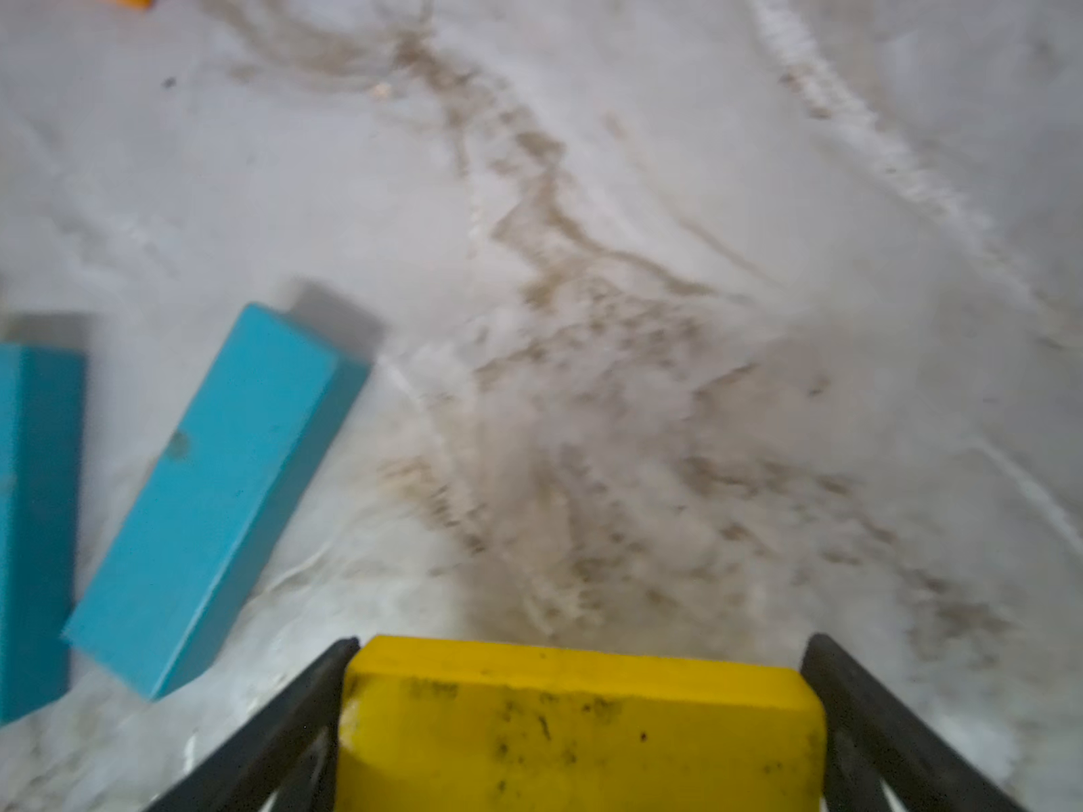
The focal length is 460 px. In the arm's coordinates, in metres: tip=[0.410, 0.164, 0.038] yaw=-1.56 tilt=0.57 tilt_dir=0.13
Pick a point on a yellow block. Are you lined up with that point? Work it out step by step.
Yellow block: pixel (473, 725)
Where the gripper would land: (586, 662)
Gap right in the picture ≈ -0.017 m
Gap up in the picture ≈ -0.002 m
Picture right, in the arm's axes = (cos(yaw), sin(yaw)) = (cos(-1.56), sin(-1.56)) = (0.011, -1.000)
Picture up, in the arm's axes = (-sin(yaw), cos(yaw)) = (1.000, 0.011)
Move = gap right * picture right + gap up * picture up = -0.017 * (0.011, -1.000) + (-0.002) * (1.000, 0.011) = (-0.002, 0.017) m
Target = tip + move = (0.410, 0.164) + (-0.002, 0.017) = (0.408, 0.181) m
Length of the move = sqrt((-0.002)^2 + 0.017^2) = 0.017 m
Lined up (within 0.02 m)? 0.017 < 0.02, so yes
